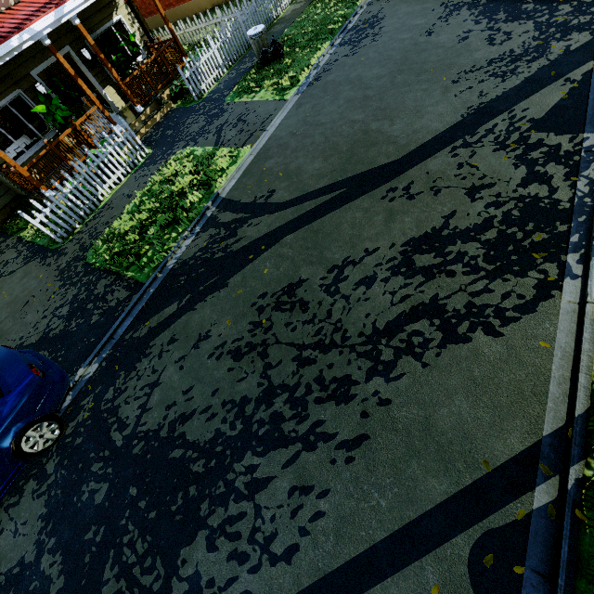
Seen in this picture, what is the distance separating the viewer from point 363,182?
5848 mm

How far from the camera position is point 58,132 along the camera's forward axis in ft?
32.7

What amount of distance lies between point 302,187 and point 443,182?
2755 mm

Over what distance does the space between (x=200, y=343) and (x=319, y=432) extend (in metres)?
2.54

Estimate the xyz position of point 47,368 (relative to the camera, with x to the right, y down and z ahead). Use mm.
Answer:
(-4169, 1203, 4969)

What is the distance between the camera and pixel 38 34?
27.0 feet

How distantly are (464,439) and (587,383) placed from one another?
1.36 meters

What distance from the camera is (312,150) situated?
23.1 ft

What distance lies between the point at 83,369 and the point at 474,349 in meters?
6.58

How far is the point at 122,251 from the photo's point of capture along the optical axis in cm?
730

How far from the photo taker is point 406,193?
532 centimetres

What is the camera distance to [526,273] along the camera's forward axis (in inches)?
154

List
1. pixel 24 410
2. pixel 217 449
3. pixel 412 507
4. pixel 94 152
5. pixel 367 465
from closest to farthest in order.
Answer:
pixel 412 507 → pixel 367 465 → pixel 217 449 → pixel 24 410 → pixel 94 152

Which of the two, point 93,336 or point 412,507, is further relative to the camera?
point 93,336

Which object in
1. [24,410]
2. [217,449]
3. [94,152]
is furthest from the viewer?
[94,152]

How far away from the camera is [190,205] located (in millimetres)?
7516

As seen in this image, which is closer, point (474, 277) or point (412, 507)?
point (412, 507)

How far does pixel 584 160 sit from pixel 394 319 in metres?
3.87

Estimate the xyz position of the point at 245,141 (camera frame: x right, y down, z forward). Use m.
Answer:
(-1.45, -4.38, 8.36)

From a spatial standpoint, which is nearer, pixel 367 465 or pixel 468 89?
pixel 367 465

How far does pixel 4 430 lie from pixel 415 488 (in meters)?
5.61

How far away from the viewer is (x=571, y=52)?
5887 mm

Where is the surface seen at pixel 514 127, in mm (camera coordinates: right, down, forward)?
(3893, -3030, 5312)
